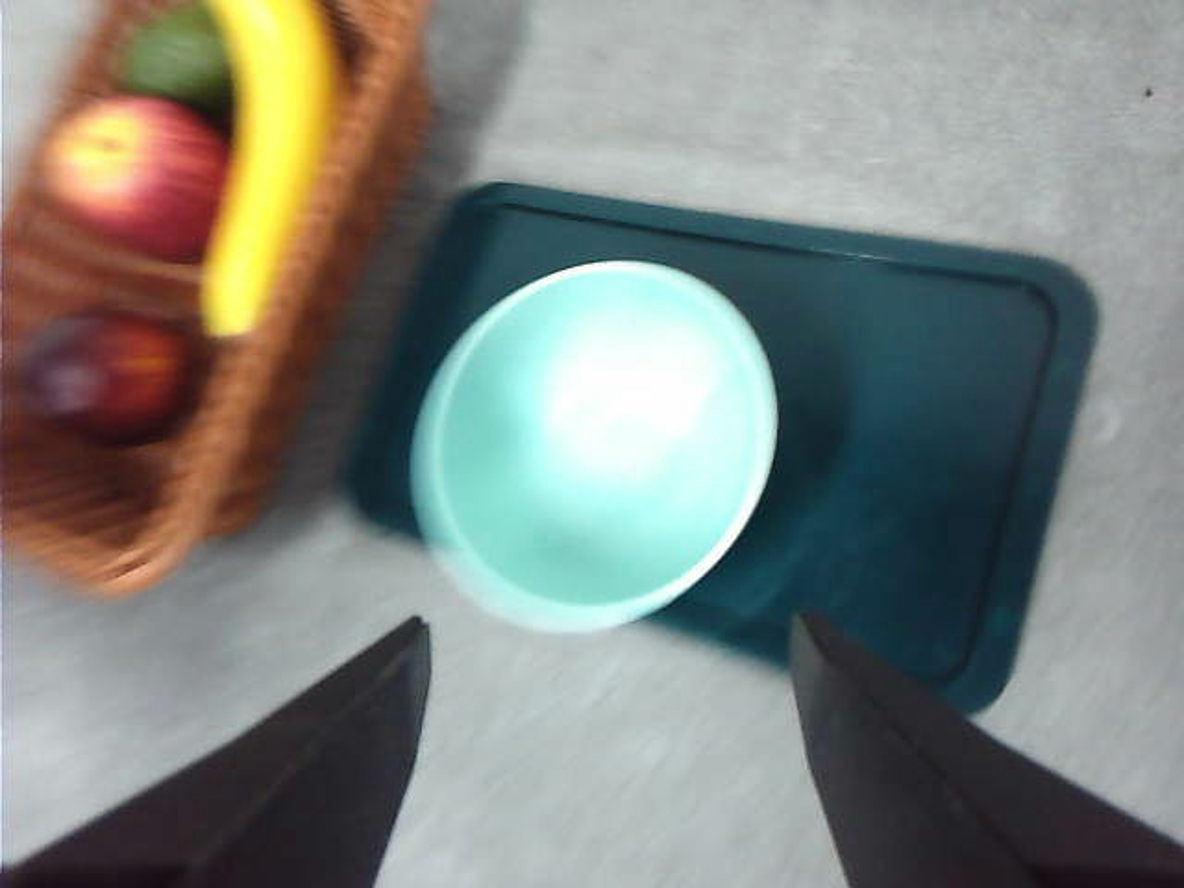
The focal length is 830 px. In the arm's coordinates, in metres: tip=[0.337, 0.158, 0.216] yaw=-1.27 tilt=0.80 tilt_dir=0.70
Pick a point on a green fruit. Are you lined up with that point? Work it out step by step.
Green fruit: pixel (178, 56)
Going straight down, the gripper lands at: (807, 703)
Offset right in the picture ≈ -0.247 m
Offset up in the picture ≈ 0.279 m
Picture right, in the arm's axes = (cos(yaw), sin(yaw)) = (cos(-1.27), sin(-1.27)) = (0.296, -0.955)
Picture up, in the arm's axes = (-sin(yaw), cos(yaw)) = (0.955, 0.296)
Move = offset right · picture right + offset up · picture up = -0.247 · (0.296, -0.955) + 0.279 · (0.955, 0.296) = (0.193, 0.318) m
Goal = tip + move = (0.337, 0.158) + (0.193, 0.318) = (0.530, 0.476) m
Distance to move = √(0.193² + 0.318²) = 0.372 m
Lined up (within 0.02 m)? 0.372 ≥ 0.02, so no
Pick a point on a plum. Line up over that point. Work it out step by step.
Plum: pixel (102, 369)
Going straight down, the gripper lands at: (807, 703)
Offset right in the picture ≈ -0.265 m
Offset up in the picture ≈ 0.130 m
Picture right, in the arm's axes = (cos(yaw), sin(yaw)) = (cos(-1.27), sin(-1.27)) = (0.296, -0.955)
Picture up, in the arm's axes = (-sin(yaw), cos(yaw)) = (0.955, 0.296)
Move = offset right · picture right + offset up · picture up = -0.265 · (0.296, -0.955) + 0.130 · (0.955, 0.296) = (0.046, 0.292) m
Goal = tip + move = (0.337, 0.158) + (0.046, 0.292) = (0.383, 0.450) m
Distance to move = √(0.046² + 0.292²) = 0.296 m
Lined up before moving (within 0.02 m)? 0.296 ≥ 0.02, so no
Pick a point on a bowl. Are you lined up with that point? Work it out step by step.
Bowl: pixel (592, 444)
Going straight down, the gripper lands at: (807, 703)
Offset right in the picture ≈ -0.074 m
Offset up in the picture ≈ 0.097 m
Picture right, in the arm's axes = (cos(yaw), sin(yaw)) = (cos(-1.27), sin(-1.27)) = (0.296, -0.955)
Picture up, in the arm's axes = (-sin(yaw), cos(yaw)) = (0.955, 0.296)
Move = offset right · picture right + offset up · picture up = -0.074 · (0.296, -0.955) + 0.097 · (0.955, 0.296) = (0.071, 0.099) m
Goal = tip + move = (0.337, 0.158) + (0.071, 0.099) = (0.408, 0.257) m
Distance to move = √(0.071² + 0.099²) = 0.122 m
Lined up (within 0.02 m)? 0.122 ≥ 0.02, so no
